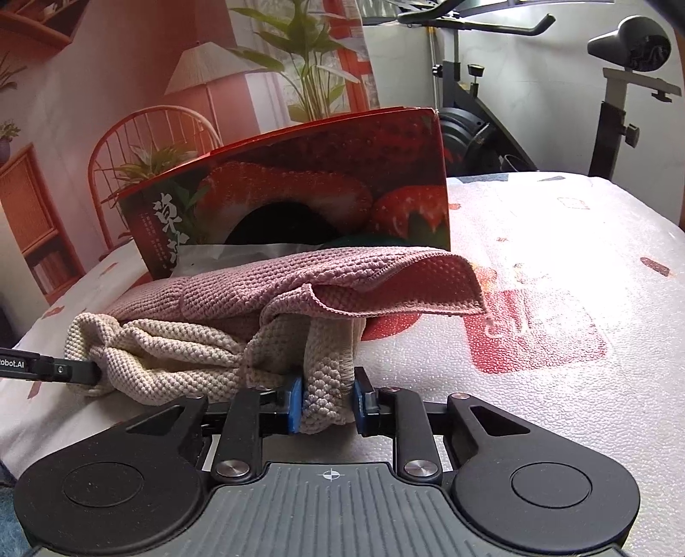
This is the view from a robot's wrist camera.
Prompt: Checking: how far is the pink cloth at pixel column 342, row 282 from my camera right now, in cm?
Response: about 13.7 cm

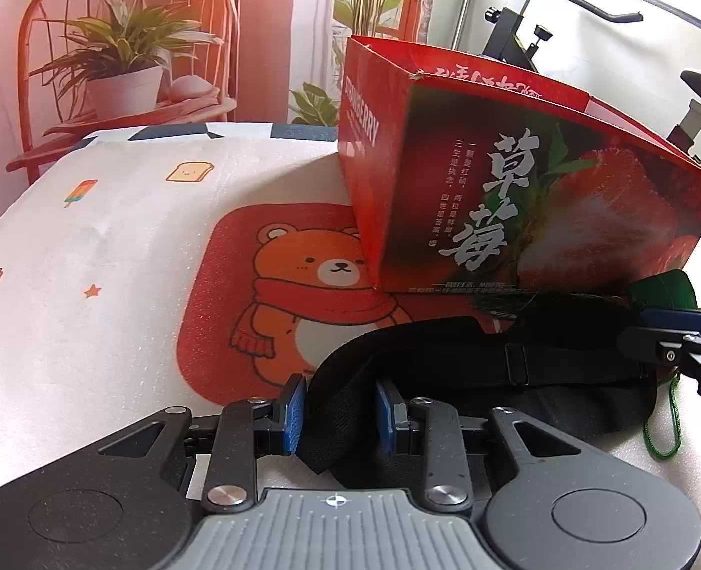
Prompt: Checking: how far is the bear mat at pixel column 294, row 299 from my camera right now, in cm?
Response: about 21.8 cm

